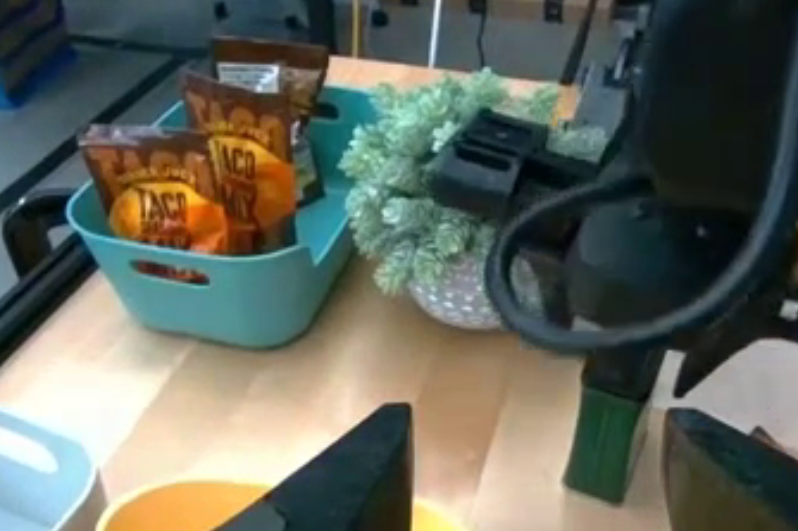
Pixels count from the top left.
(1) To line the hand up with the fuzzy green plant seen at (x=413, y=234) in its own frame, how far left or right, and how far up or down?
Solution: 3.1 cm left, 4.7 cm down
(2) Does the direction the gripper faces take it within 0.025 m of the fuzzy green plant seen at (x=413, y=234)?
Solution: no
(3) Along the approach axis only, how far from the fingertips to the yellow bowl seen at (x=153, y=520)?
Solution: approximately 15.2 cm
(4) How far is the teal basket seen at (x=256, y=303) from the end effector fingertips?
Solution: approximately 33.7 cm
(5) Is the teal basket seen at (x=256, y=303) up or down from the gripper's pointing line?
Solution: down
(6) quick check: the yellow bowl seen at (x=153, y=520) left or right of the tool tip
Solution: left
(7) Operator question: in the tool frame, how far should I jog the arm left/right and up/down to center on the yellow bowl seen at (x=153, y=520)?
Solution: 12.4 cm left, 12.0 cm down
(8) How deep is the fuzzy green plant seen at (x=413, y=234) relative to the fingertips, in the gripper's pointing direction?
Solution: approximately 30.5 cm
